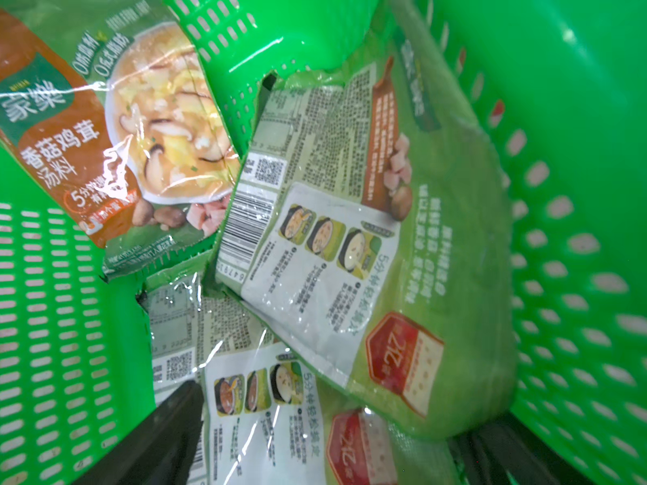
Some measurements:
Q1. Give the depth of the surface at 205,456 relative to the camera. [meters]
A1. 0.129 m

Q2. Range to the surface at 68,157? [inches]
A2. 6.3 in

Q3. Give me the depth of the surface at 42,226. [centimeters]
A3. 16.7 cm

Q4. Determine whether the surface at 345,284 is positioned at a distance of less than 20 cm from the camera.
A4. yep

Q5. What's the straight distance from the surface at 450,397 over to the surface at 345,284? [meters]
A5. 0.048 m

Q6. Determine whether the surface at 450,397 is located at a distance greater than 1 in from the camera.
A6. yep

